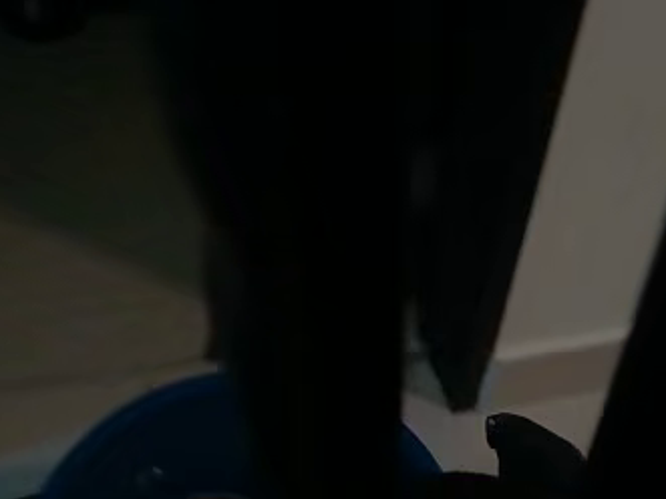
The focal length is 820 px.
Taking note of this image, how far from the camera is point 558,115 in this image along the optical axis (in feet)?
2.18

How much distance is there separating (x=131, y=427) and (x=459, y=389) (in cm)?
41.6

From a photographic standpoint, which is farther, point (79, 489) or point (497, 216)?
point (497, 216)

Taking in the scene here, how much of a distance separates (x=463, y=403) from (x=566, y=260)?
0.20 meters

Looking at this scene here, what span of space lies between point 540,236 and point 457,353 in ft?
0.57

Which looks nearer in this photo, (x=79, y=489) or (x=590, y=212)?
(x=79, y=489)

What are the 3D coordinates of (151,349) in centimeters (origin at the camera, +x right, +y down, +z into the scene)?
(-20.9, 11.7, 93.4)

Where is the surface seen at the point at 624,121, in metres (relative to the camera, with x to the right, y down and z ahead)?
(0.246, -0.107, 0.692)

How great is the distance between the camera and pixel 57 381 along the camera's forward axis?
2.940 ft

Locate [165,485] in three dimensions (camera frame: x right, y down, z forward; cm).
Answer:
(-12.7, 18.0, 60.4)

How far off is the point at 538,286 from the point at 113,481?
0.44m

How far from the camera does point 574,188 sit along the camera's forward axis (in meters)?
0.73

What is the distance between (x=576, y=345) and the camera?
2.819 ft

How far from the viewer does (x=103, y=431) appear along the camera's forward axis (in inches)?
21.51

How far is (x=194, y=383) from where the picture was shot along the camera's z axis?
582 mm

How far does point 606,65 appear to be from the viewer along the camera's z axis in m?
0.65

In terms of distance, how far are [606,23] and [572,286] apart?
28.2 centimetres

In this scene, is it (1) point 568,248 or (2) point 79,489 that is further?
(1) point 568,248

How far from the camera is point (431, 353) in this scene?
937 millimetres

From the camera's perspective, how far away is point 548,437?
0.11 m

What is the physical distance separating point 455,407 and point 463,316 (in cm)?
11.7
